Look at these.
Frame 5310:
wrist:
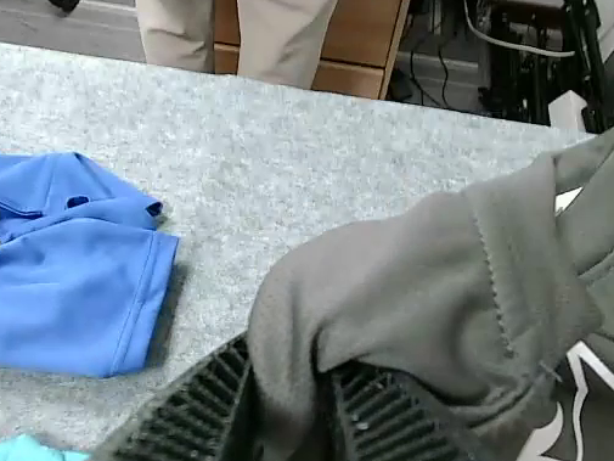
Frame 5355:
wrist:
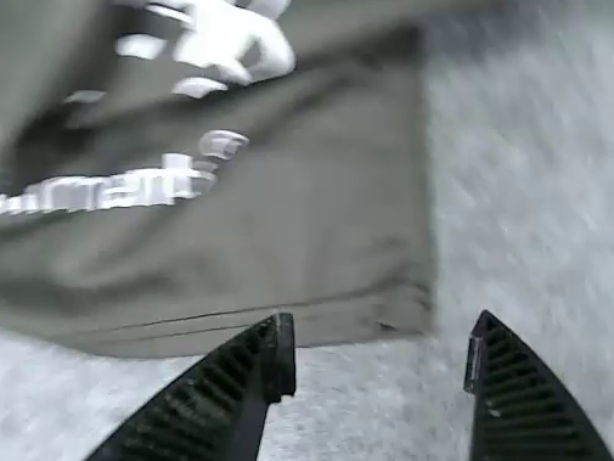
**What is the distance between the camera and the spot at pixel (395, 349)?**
approx. 21.8cm

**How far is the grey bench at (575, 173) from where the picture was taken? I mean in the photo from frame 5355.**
approx. 21.3cm

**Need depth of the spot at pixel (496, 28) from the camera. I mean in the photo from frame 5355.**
approx. 20.8cm

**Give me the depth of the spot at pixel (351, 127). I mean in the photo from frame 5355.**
approx. 21.0cm

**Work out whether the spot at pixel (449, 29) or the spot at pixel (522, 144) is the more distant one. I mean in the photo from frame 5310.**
the spot at pixel (449, 29)

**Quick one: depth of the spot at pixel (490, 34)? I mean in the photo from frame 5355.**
approx. 20.9cm

